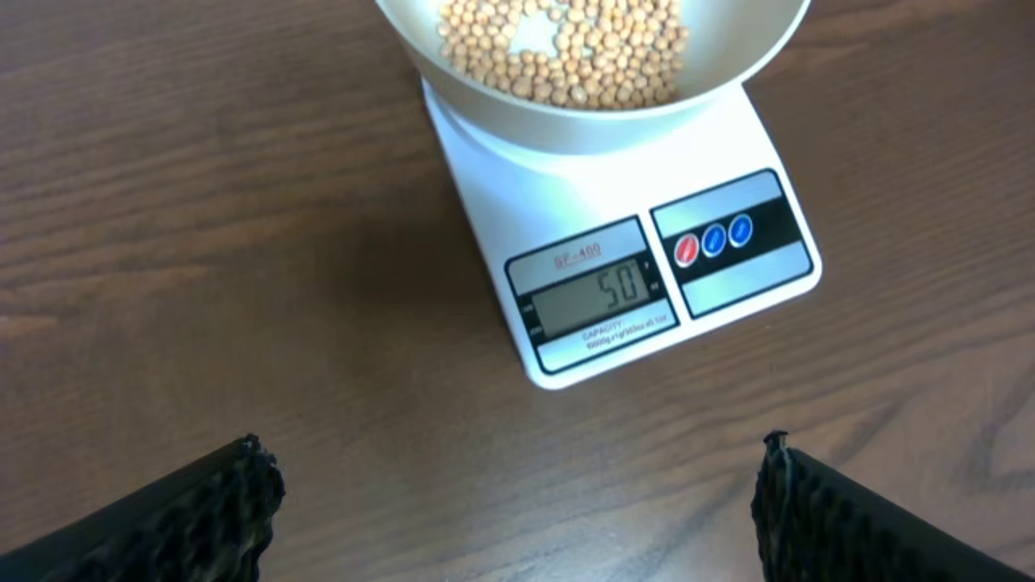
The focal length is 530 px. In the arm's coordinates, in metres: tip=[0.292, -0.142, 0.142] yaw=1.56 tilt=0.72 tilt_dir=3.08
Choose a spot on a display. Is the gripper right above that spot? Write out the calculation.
Display: at (605, 291)
Spot straight below the gripper: (501, 450)
Error right in the picture ≈ 0.045 m
Error up in the picture ≈ 0.070 m
Picture right, in the arm's axes = (cos(yaw), sin(yaw)) = (cos(1.56), sin(1.56)) = (0.011, 1.000)
Picture up, in the arm's axes = (-sin(yaw), cos(yaw)) = (-1.000, 0.011)
Move = error right × picture right + error up × picture up = 0.045 × (0.011, 1.000) + 0.070 × (-1.000, 0.011) = (-0.070, 0.046) m
Goal = tip + move = (0.292, -0.142) + (-0.070, 0.046) = (0.222, -0.096) m
Distance to move = √((-0.070)² + 0.046²) = 0.084 m
Lined up (within 0.02 m)? 0.084 ≥ 0.02, so no
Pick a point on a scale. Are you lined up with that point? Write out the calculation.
Scale: at (644, 241)
Spot straight below the gripper: (501, 450)
Error right in the picture ≈ 0.063 m
Error up in the picture ≈ 0.095 m
Picture right, in the arm's axes = (cos(yaw), sin(yaw)) = (cos(1.56), sin(1.56)) = (0.011, 1.000)
Picture up, in the arm's axes = (-sin(yaw), cos(yaw)) = (-1.000, 0.011)
Move = error right × picture right + error up × picture up = 0.063 × (0.011, 1.000) + 0.095 × (-1.000, 0.011) = (-0.094, 0.064) m
Goal = tip + move = (0.292, -0.142) + (-0.094, 0.064) = (0.198, -0.078) m
Distance to move = √((-0.094)² + 0.064²) = 0.114 m
Lined up (within 0.02 m)? 0.114 ≥ 0.02, so no
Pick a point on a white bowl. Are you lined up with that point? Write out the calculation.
White bowl: at (741, 29)
Spot straight below the gripper: (501, 450)
Error right in the picture ≈ 0.094 m
Error up in the picture ≈ 0.171 m
Picture right, in the arm's axes = (cos(yaw), sin(yaw)) = (cos(1.56), sin(1.56)) = (0.011, 1.000)
Picture up, in the arm's axes = (-sin(yaw), cos(yaw)) = (-1.000, 0.011)
Move = error right × picture right + error up × picture up = 0.094 × (0.011, 1.000) + 0.171 × (-1.000, 0.011) = (-0.170, 0.096) m
Goal = tip + move = (0.292, -0.142) + (-0.170, 0.096) = (0.122, -0.046) m
Distance to move = √((-0.170)² + 0.096²) = 0.195 m
Lined up (within 0.02 m)? 0.195 ≥ 0.02, so no
